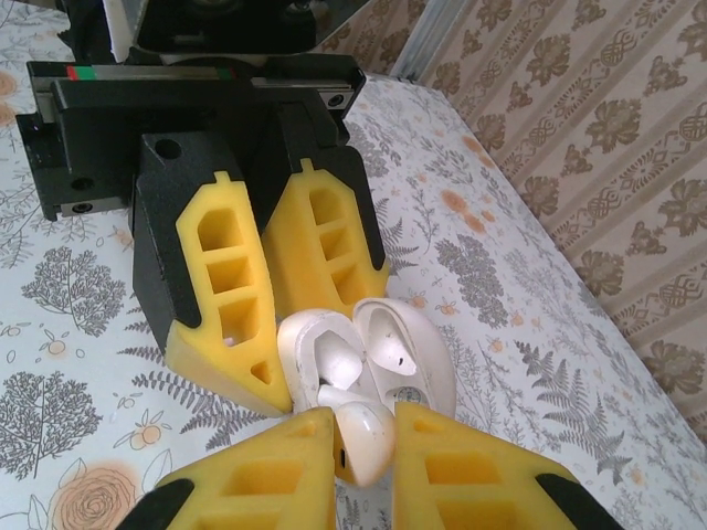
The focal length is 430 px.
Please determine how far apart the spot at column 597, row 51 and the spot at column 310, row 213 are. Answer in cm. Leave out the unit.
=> 61.4
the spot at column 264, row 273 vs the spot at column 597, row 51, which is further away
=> spot at column 597, row 51
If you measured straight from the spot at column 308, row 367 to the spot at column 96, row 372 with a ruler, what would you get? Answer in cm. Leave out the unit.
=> 22.7
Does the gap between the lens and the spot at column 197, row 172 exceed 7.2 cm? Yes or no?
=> yes
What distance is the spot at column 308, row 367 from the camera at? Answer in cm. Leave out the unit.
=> 10.6
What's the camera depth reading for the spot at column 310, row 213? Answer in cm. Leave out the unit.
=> 12.2
